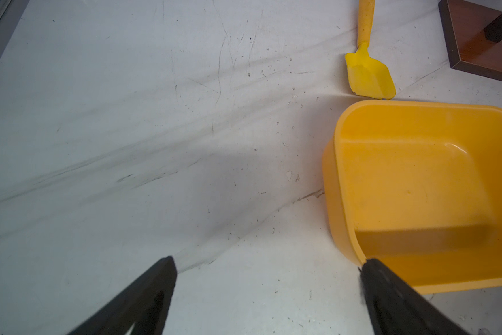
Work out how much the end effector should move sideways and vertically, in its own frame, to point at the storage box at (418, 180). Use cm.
right 19.1 cm, then down 4.9 cm
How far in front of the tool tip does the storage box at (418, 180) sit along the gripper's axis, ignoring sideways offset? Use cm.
roughly 15.2 cm
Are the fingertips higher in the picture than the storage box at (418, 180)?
no
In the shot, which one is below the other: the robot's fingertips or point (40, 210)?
the robot's fingertips
